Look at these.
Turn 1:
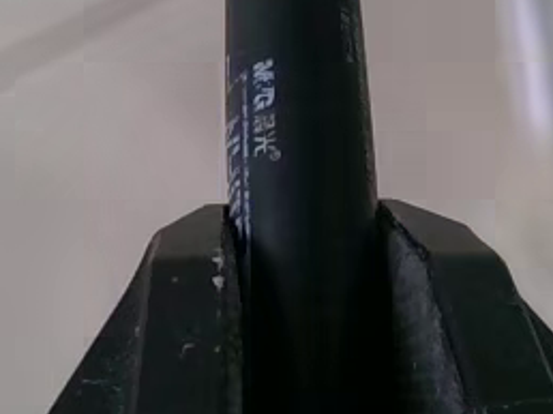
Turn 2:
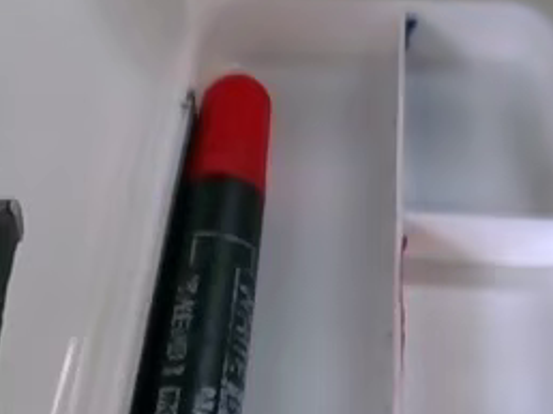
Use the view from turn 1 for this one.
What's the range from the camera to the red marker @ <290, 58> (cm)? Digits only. 9.7
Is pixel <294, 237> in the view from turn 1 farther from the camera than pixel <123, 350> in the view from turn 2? no
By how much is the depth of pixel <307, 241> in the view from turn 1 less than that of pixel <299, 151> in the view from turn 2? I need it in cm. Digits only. 11.1
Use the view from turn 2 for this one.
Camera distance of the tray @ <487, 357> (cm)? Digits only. 16.9
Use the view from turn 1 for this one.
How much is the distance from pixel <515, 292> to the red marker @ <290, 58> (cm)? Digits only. 3.8
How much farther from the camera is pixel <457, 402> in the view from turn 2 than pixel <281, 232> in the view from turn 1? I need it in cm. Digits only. 7.9
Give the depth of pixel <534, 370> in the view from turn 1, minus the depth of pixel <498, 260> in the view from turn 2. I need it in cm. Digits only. -11.2
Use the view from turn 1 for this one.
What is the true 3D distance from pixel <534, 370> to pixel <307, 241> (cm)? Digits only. 2.6
